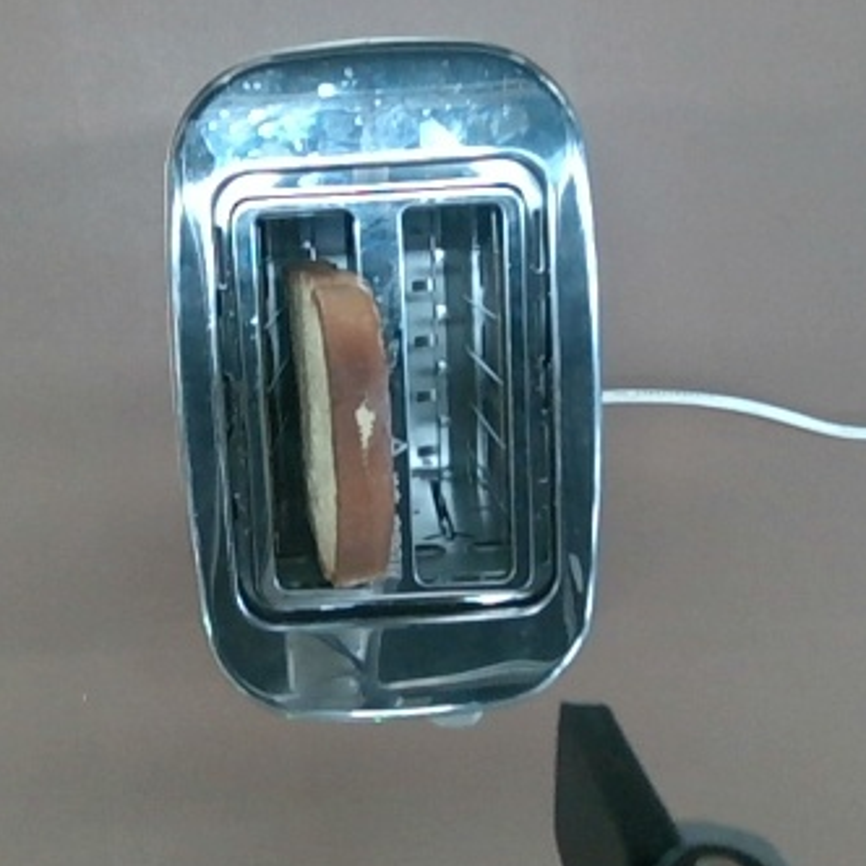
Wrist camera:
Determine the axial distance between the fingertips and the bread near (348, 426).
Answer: Depth-wise, along the approach, the bread near (348, 426) lies in front of the fingers by 15.0 cm.
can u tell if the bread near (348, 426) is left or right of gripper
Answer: Relative to the end effector, the bread near (348, 426) falls on the right.
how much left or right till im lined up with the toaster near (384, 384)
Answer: The horizontal offset in the image from the tool tip to the toaster near (384, 384) is 2.7 cm right.
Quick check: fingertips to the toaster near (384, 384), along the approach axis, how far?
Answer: The forward distance from the fingertips along the tool axis to the toaster near (384, 384) is 15.4 cm.
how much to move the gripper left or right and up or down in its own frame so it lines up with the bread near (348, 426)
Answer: The alignment correction needed for the bread near (348, 426) in the gripper frame is 1.5 cm right and 2.2 cm up.
